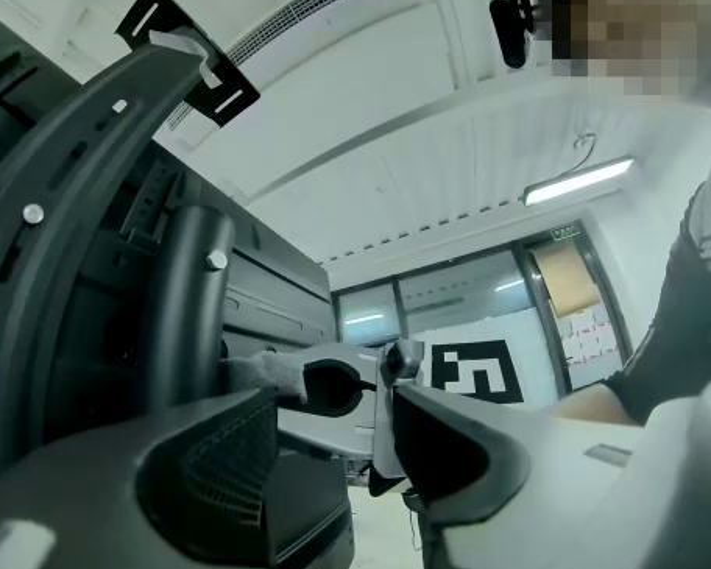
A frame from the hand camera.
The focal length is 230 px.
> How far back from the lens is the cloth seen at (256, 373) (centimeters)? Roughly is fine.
14cm
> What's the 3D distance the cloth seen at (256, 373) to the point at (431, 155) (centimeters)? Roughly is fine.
212cm
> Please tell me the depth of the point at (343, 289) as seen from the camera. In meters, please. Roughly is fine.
3.69m
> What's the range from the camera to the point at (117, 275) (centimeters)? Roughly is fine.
11cm
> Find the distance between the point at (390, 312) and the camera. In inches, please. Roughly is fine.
128in
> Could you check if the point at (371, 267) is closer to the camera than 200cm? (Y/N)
N
